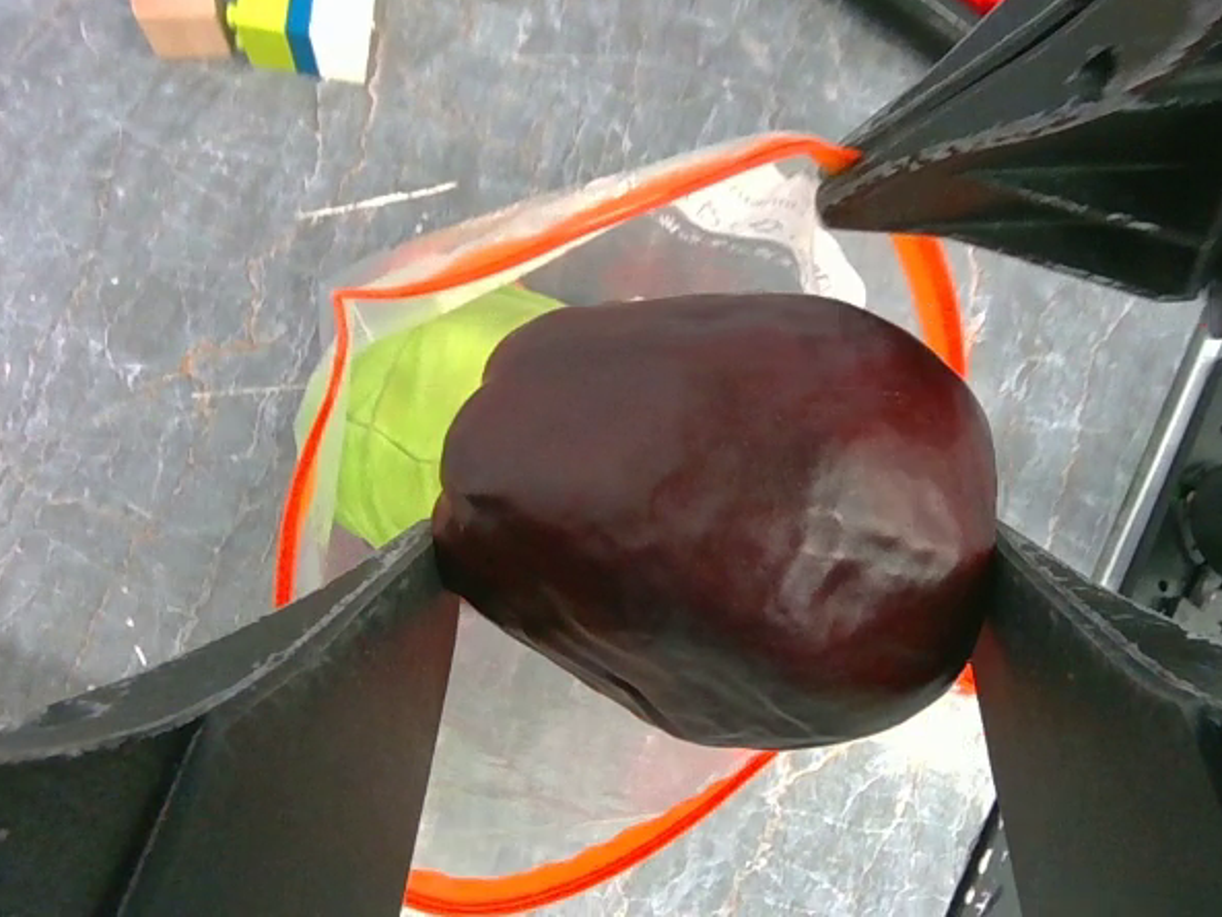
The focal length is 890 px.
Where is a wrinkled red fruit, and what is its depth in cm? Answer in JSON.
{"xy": [716, 505], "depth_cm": 11.1}
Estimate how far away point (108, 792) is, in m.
0.060
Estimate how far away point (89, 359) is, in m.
0.352
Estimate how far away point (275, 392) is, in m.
0.369
